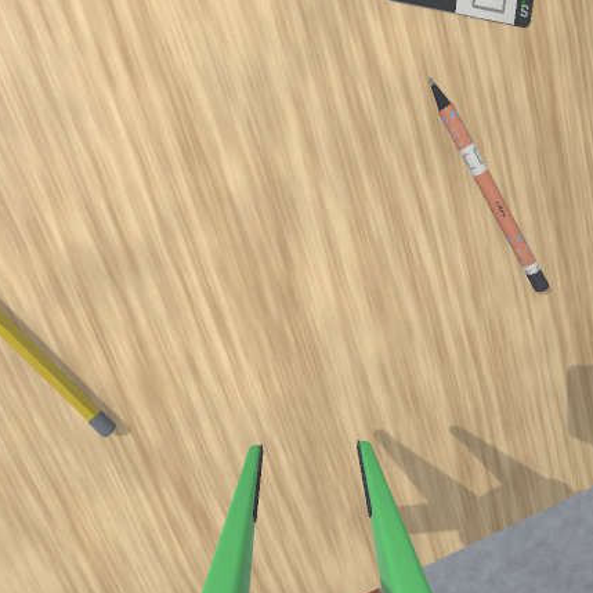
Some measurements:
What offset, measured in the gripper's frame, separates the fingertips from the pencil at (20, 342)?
About 13.7 centimeters to the left, 1.6 centimeters up and 4.7 centimeters forward.
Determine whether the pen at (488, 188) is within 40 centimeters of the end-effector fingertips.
yes
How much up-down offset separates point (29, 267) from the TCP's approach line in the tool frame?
Looks like 4.7 centimeters up.
